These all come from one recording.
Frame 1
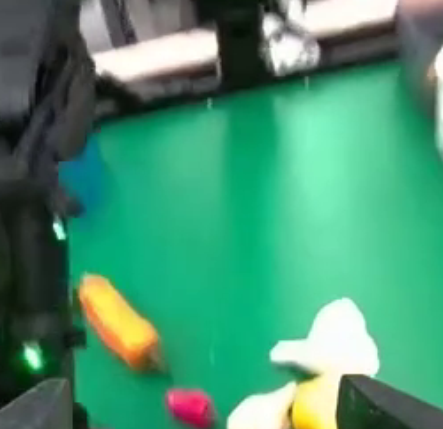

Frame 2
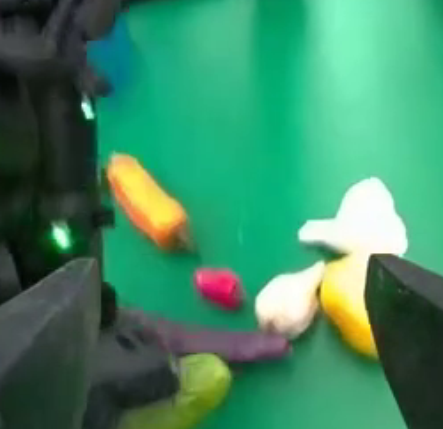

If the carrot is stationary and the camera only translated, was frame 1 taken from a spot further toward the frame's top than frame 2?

Yes.

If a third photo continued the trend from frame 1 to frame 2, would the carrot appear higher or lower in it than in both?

Higher.

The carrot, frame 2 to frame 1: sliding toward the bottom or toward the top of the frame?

Toward the bottom.

